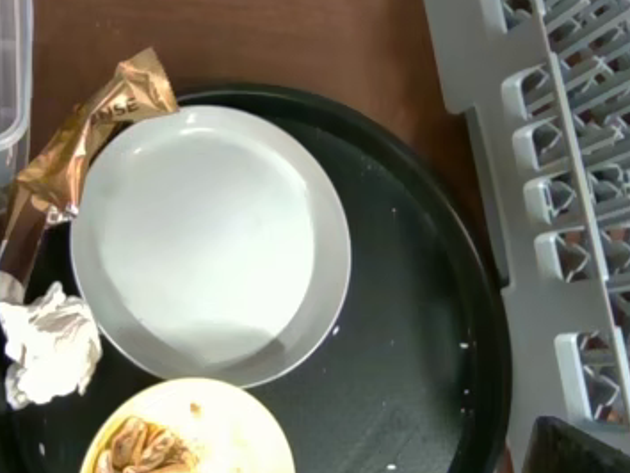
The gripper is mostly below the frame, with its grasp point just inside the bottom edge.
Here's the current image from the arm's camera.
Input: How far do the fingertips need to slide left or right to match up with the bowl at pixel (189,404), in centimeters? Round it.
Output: 3 cm to the left
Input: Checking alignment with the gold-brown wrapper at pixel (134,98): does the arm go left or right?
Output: Left
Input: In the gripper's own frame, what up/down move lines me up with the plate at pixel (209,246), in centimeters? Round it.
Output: 10 cm down
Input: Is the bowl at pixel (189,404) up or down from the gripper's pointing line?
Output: Down
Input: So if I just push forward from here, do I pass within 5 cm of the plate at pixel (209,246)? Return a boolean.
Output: False
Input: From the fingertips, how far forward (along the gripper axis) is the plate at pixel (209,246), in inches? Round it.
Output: 11 in
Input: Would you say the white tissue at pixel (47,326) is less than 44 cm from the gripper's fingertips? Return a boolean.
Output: True
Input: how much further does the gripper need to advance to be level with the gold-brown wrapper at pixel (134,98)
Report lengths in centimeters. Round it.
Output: 28 cm
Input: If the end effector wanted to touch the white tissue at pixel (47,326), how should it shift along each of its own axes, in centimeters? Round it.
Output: 11 cm to the left, 11 cm down, 20 cm forward
